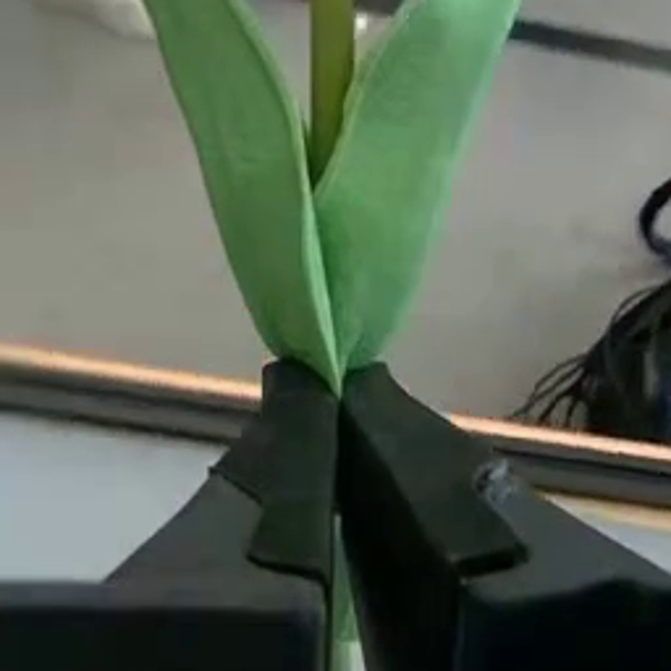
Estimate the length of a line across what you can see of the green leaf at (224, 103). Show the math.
Physical size ≈ 1.2 cm
Edge pixels: (186, 119), (284, 80)
Size in pixels = √((284 − 186)² + (119 − 80)²) = 105 px
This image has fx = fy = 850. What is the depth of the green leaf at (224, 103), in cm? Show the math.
Depth = focal length × physical size / size in pixels = 850 × 1.2 / 105 = 9.7 cm
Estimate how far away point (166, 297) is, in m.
1.33
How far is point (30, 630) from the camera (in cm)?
3.4
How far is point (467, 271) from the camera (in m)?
1.42
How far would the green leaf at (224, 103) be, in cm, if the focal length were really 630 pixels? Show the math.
Depth = focal length × physical size / size in pixels = 630 × 1.2 / 105 = 7.2 cm
